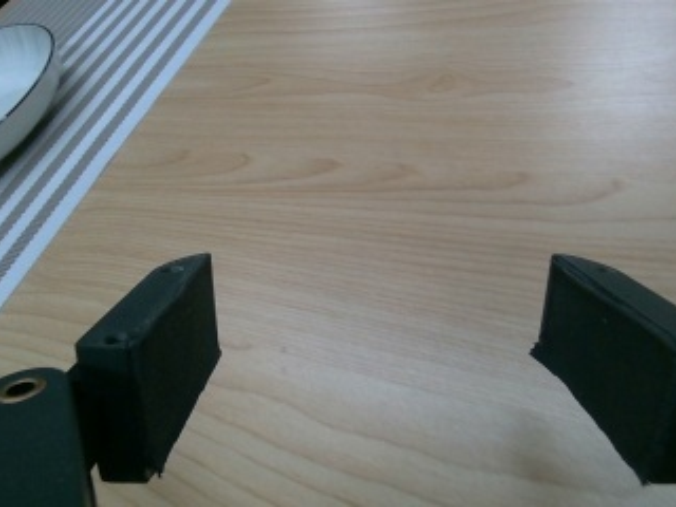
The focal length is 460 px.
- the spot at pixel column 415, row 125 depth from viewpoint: 218 millimeters
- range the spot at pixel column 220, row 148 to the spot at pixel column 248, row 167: 27 millimeters
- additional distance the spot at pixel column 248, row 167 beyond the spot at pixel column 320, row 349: 66 millimeters
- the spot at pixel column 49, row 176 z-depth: 279 millimeters
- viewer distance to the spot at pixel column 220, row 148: 248 millimeters
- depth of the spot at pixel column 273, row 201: 215 millimeters
